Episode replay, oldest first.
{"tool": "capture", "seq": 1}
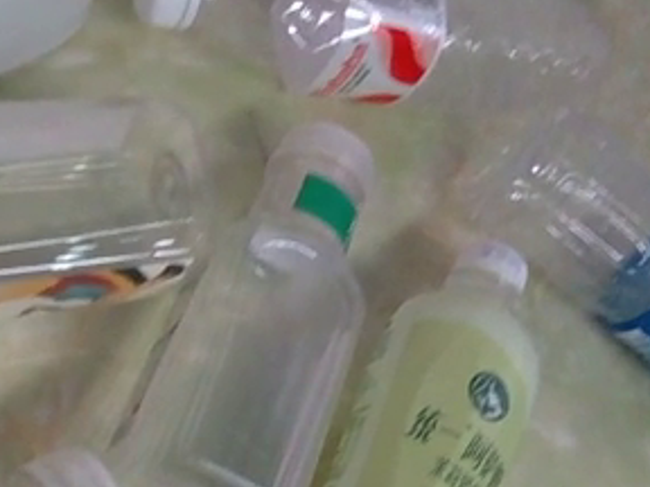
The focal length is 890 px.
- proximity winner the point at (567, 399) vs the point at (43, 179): the point at (43, 179)
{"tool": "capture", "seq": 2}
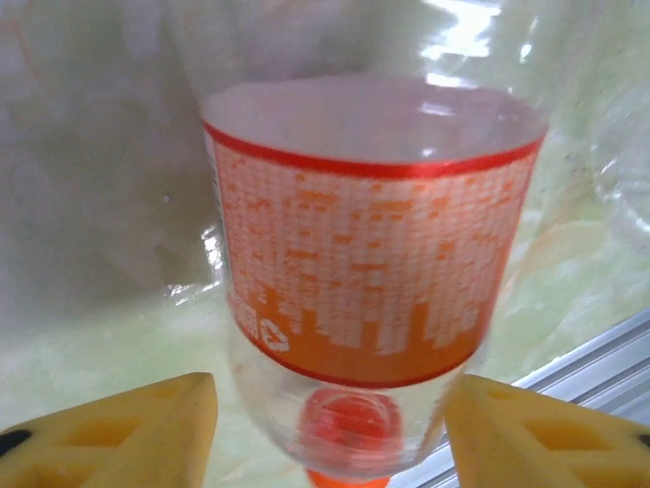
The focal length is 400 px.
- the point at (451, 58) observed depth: 10.4 centimetres
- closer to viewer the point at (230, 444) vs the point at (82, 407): the point at (82, 407)
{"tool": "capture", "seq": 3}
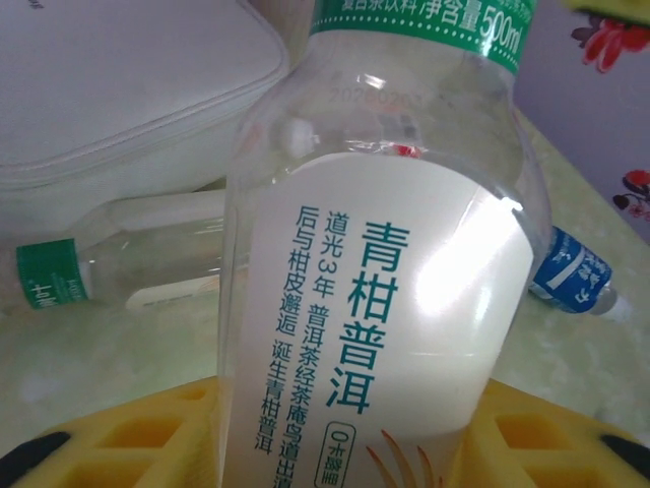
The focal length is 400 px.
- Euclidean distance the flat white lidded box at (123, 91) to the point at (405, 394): 23.6 centimetres
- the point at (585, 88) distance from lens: 56.3 centimetres
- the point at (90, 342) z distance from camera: 24.7 centimetres
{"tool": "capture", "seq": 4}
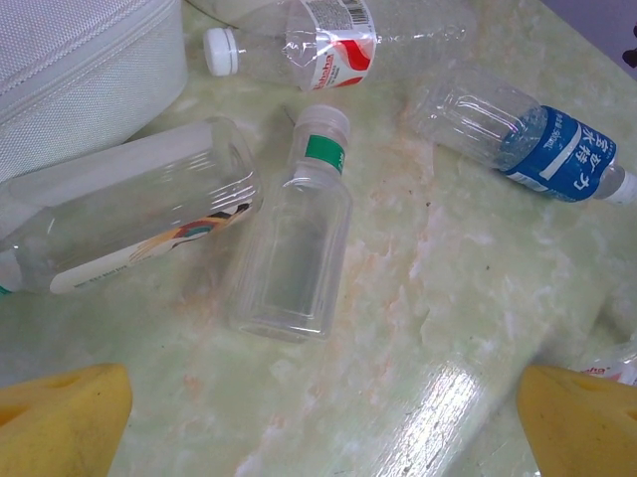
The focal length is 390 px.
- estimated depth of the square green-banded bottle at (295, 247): 27.3 centimetres
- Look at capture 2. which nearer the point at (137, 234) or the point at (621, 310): the point at (137, 234)
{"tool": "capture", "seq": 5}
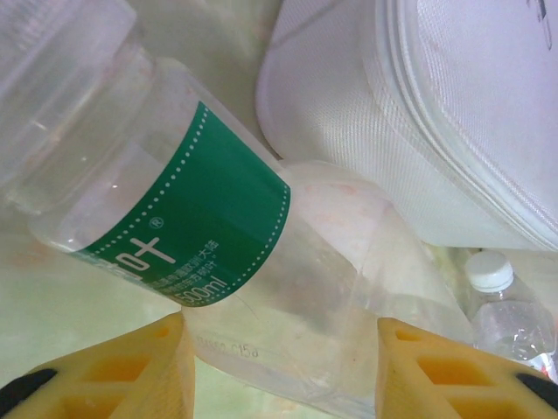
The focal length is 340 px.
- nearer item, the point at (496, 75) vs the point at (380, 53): the point at (380, 53)
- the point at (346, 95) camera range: 13.6 centimetres
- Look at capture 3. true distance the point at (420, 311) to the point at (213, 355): 23.9 centimetres
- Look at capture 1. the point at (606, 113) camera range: 52.2 centimetres
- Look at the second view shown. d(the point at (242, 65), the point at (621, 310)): 18.9 centimetres
